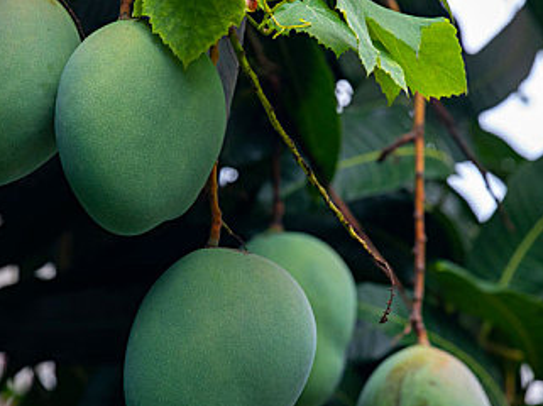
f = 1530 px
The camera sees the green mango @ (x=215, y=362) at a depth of 69.1 centimeters.
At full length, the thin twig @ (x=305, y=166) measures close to 15.1 centimeters.
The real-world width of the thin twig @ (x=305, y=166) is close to 0.4 centimeters.
